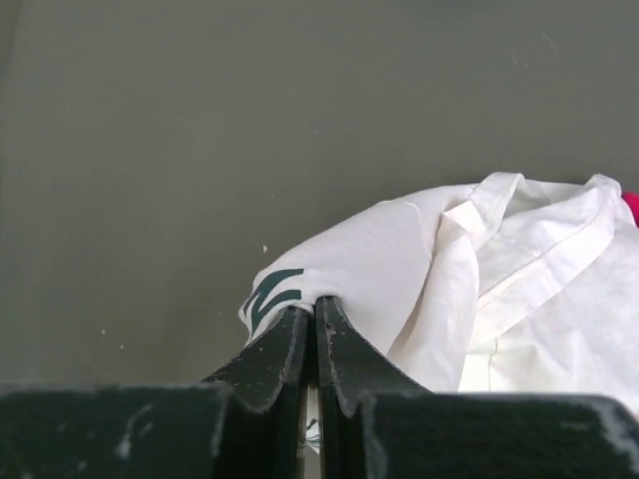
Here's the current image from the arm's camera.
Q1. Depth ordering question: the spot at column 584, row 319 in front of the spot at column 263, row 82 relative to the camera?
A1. Yes.

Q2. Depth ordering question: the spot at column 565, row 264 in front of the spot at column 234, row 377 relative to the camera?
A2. No.

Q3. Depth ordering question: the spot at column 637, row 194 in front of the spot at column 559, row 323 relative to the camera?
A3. No.

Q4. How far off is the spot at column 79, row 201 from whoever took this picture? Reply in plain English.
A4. Approximately 16.8 inches.

